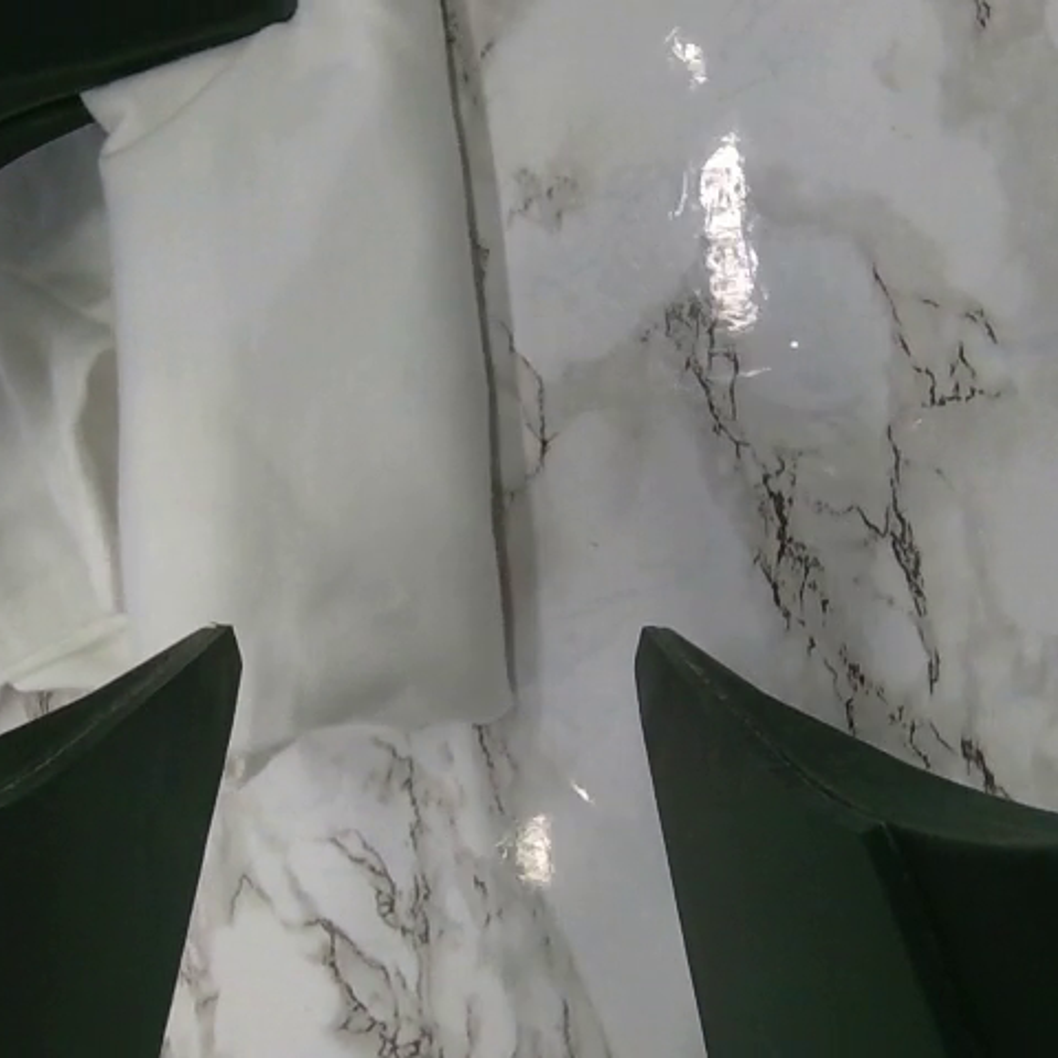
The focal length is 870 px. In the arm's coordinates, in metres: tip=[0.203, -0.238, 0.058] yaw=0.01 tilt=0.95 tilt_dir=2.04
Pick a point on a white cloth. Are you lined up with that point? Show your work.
White cloth: pixel (309, 457)
Going straight down, the gripper lands at: (552, 615)
Error right in the picture ≈ -0.035 m
Error up in the picture ≈ 0.033 m
Picture right, in the arm's axes = (cos(yaw), sin(yaw)) = (cos(0.01), sin(0.01)) = (1.000, 0.010)
Picture up, in the arm's axes = (-sin(yaw), cos(yaw)) = (-0.010, 1.000)
Move = error right * picture right + error up * picture up = -0.035 * (1.000, 0.010) + 0.033 * (-0.010, 1.000) = (-0.035, 0.033) m
New position = tip + move = (0.203, -0.238) + (-0.035, 0.033) = (0.168, -0.205) m
Distance to move = sqrt((-0.035)^2 + 0.033^2) = 0.048 m
Lined up (within 0.02 m)? 0.048 >= 0.02, so no
